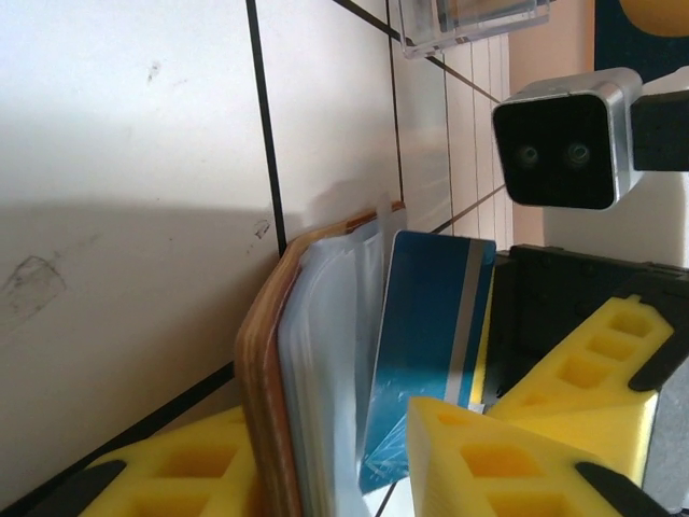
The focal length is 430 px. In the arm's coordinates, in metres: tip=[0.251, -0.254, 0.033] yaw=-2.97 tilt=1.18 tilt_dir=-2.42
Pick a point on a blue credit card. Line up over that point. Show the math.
Blue credit card: at (441, 274)
Where the gripper would land: (252, 400)
Offset right in the image ≈ 0.050 m
Offset up in the image ≈ 0.031 m
Image right, in the arm's axes = (cos(yaw), sin(yaw)) = (cos(-2.97), sin(-2.97)) = (-0.985, -0.171)
Image up, in the arm's axes = (-sin(yaw), cos(yaw)) = (0.171, -0.985)
Move = offset right * image right + offset up * image up = 0.050 * (-0.985, -0.171) + 0.031 * (0.171, -0.985) = (-0.044, -0.039) m
New position = tip + move = (0.251, -0.254) + (-0.044, -0.039) = (0.207, -0.293) m
Distance to move = sqrt((-0.044)^2 + (-0.039)^2) = 0.059 m
Lined up before moving (within 0.02 m)? 0.059 >= 0.02, so no
